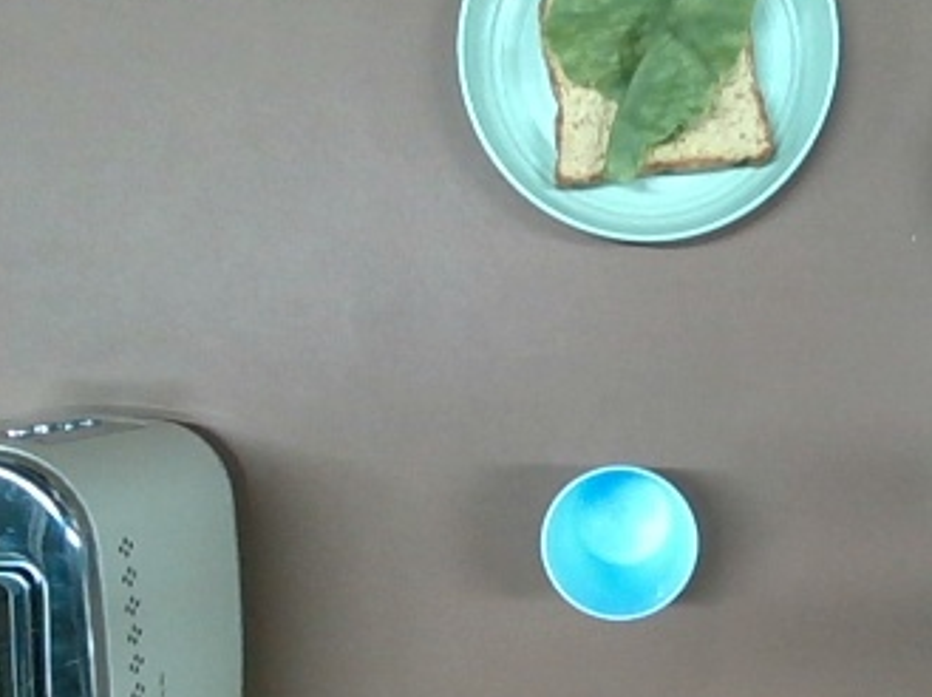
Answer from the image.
Q: The toaster or the bright sky-blue cup located at (616,542): which one is nearer the camera? Tell me briefly.
A: The toaster is closest.
Q: What's the grasp width for the bright sky-blue cup located at (616,542)? [inches] Tell me briefly.
A: Somewhere near 3.2 in.
